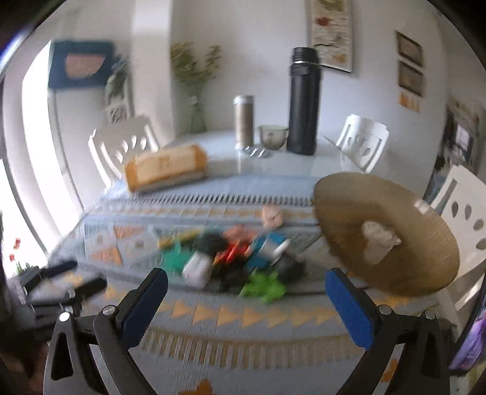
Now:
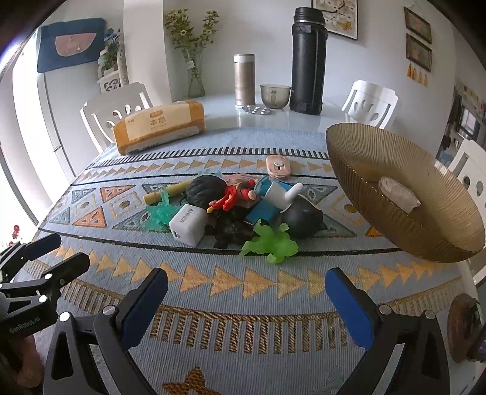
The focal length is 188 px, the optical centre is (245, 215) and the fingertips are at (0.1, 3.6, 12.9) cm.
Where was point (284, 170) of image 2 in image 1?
[278, 220]
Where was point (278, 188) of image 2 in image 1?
[270, 245]
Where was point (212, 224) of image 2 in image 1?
[218, 271]
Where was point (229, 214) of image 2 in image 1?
[231, 265]
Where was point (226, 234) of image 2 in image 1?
[228, 279]
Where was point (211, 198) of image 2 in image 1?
[216, 249]
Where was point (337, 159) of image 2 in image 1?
[323, 211]
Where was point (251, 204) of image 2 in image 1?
[249, 256]
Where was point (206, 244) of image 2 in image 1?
[212, 286]
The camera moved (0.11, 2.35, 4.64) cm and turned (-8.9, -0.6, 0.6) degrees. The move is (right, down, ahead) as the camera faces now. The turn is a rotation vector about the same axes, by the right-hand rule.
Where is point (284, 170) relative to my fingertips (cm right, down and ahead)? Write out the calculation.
In image 1: (278, 220)
Lens distortion: too large to triangulate
Depth: about 24.7 cm
Right of the camera: about 5.4 cm
Down from the camera: about -6.2 cm
From the fingertips = (right, down, depth) - fingertips = (5.4, -6.2, 24.7) - (0.1, 3.6, 12.9) = (5.3, -9.8, 11.8) cm
Would the fingertips close on that exact spot? no
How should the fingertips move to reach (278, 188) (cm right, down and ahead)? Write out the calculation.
In image 1: (270, 245)
Lens distortion: small
Corrected for the turn = (270, 245) rotated by (8.9, 0.6, -0.6) degrees = (272, 215)
Parallax in y = 215 - 188 = 27 px
Pixels from centre = 215 - 215 = 0 px
Depth = (focal length * move down - pixels from centre * move ahead) / parallax = (188 * 2.35 - 0 * 4.64) / 27 = (441.8 - 0) / 27 = 441.8 / 27 = 16.4 cm
Right of the camera = (x - centre x) * depth / focal length = (278 - 245) * 16.4 / 188 = 2.9 cm
Down from the camera = (y - centre y) * depth / focal length = (188 - 215) * 16.4 / 188 = -2.4 cm
From the fingertips = (right, down, depth) - fingertips = (2.9, -2.4, 16.4) - (0.1, 3.6, 12.9) = (2.8, -6.0, 3.5) cm
Would the fingertips close on that exact spot? no
